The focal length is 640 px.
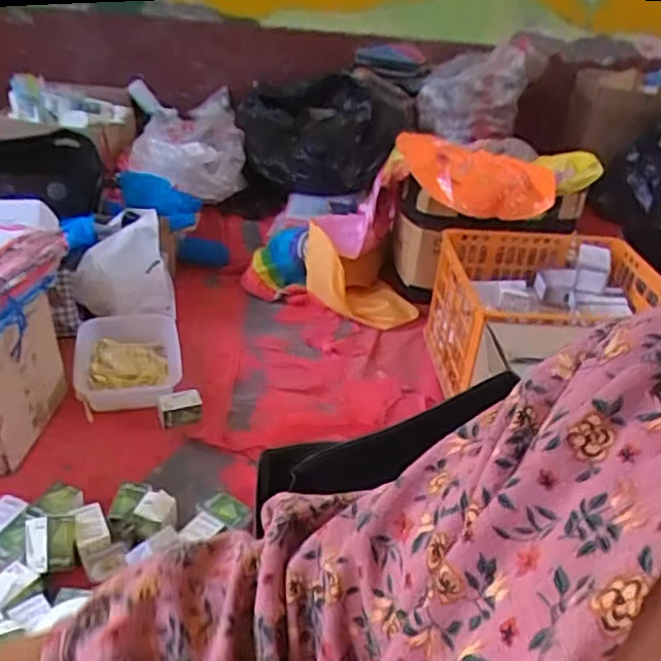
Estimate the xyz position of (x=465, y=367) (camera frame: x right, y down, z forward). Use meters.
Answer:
(0.286, 0.077, 1.344)

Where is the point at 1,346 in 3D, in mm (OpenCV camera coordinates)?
(-542, 26, 1047)

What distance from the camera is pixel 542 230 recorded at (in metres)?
1.615

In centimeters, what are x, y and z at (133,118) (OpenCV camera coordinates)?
(-71.6, -76.9, 231.2)

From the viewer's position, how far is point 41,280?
112.7 centimetres

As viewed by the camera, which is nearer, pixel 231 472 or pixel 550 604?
pixel 550 604

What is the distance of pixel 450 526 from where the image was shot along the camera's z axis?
0.235 m

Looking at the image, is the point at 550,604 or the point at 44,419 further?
the point at 44,419

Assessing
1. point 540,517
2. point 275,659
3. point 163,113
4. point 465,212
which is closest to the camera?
point 540,517

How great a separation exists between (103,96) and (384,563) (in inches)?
86.77

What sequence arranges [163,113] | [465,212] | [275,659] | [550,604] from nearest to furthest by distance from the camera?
[550,604] → [275,659] → [465,212] → [163,113]

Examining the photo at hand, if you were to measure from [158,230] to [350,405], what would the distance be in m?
0.644

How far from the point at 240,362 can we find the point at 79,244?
1.442 feet

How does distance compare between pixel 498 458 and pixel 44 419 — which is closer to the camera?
pixel 498 458

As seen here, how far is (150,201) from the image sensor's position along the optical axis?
179.2 cm

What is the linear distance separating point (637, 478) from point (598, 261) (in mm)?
1514

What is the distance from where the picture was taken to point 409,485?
0.904 ft

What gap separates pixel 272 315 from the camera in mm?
1677

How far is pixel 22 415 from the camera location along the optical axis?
45.09 inches

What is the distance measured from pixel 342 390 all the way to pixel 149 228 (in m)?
0.612

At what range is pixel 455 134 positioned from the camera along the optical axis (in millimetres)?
2623

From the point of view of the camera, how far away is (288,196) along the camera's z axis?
85.13 inches

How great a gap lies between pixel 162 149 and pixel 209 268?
1.548 ft
